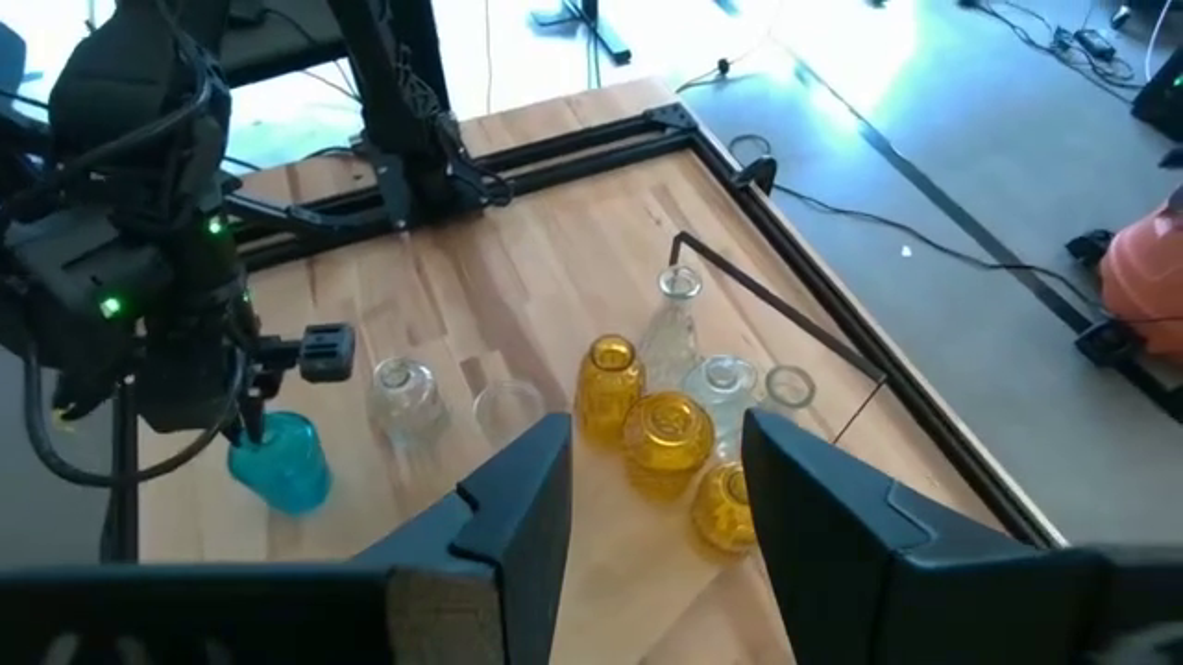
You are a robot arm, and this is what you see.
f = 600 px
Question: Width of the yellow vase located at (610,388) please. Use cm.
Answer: 5.3 cm

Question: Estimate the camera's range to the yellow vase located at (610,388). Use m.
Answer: 0.478 m

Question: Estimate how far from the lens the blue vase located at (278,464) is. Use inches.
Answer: 19.3 in

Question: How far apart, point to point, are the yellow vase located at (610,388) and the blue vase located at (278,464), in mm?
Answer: 281 mm

